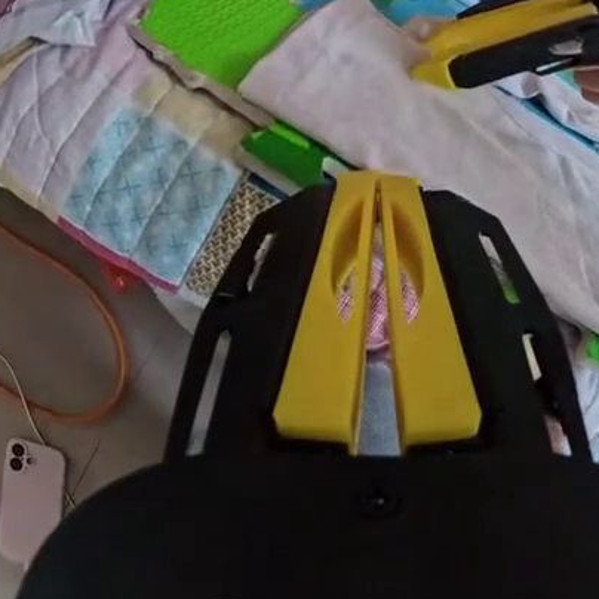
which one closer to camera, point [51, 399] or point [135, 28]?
Point [135, 28] is closest.
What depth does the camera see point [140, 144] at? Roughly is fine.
About 24 centimeters.
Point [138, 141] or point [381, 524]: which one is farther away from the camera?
Point [138, 141], I'd say.
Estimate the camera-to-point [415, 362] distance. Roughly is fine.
8 centimeters, roughly.
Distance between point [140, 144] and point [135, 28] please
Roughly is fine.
Looks like 8 centimeters.
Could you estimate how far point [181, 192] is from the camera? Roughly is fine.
Point [181, 192] sits about 25 centimeters away.
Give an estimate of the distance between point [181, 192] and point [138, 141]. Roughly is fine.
Close to 4 centimeters.
